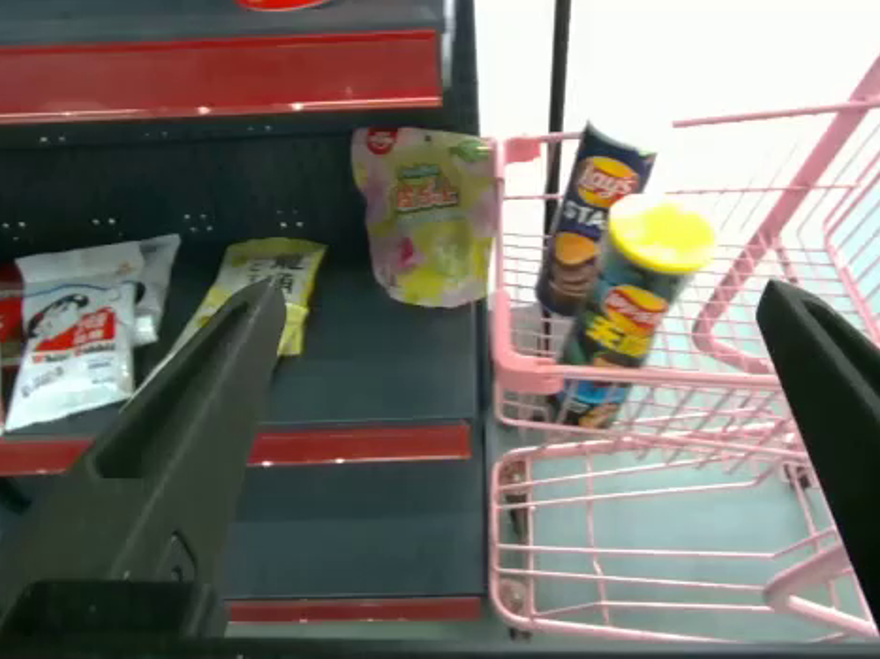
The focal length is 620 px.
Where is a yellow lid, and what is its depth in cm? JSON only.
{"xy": [664, 236], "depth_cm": 39.0}
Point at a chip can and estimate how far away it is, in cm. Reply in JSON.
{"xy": [613, 166], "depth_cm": 49.1}
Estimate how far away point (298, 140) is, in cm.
74.0
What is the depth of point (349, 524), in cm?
100.6
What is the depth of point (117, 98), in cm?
35.7
